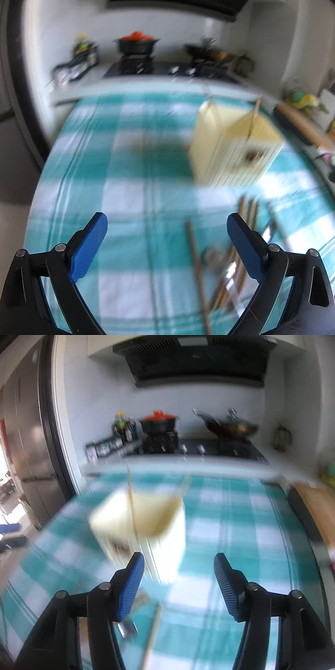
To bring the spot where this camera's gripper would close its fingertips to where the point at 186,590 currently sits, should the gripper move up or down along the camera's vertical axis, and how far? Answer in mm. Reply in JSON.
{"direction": "down", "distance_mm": 124}

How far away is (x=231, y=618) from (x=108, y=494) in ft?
1.881

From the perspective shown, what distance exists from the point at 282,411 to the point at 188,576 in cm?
123.3

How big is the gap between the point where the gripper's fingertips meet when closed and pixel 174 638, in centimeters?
19.2

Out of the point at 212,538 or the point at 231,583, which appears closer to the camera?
the point at 231,583

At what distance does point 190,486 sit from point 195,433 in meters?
0.687

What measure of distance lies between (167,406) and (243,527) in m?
1.032

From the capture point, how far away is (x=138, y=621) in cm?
22.2

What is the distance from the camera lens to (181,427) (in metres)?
1.090

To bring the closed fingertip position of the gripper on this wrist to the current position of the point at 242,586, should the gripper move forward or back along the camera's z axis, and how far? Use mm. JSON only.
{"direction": "back", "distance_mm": 58}

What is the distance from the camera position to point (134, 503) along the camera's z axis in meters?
0.358

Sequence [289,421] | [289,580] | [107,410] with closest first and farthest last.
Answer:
1. [289,580]
2. [289,421]
3. [107,410]

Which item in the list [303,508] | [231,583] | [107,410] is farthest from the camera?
[107,410]

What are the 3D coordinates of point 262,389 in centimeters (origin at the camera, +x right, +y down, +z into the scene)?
(63.8, -81.5, 74.4)

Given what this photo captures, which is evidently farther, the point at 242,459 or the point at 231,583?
the point at 242,459

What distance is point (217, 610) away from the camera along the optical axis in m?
0.225

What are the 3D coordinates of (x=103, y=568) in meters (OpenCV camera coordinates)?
(-0.152, 0.151, 0.324)

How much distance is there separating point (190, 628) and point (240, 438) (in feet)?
2.723

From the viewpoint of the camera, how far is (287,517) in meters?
0.394

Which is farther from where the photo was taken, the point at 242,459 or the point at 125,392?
the point at 125,392

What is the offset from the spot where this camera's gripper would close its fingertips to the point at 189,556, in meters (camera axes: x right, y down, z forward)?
(0.038, 0.075, 0.212)

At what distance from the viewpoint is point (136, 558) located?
0.104 meters

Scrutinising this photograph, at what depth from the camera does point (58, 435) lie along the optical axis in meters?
0.638

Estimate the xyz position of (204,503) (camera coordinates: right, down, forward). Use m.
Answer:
(0.117, 0.003, 0.495)

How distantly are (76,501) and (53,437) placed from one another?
1.415 ft

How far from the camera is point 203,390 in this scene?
89.1 centimetres

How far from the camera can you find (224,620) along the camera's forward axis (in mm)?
205
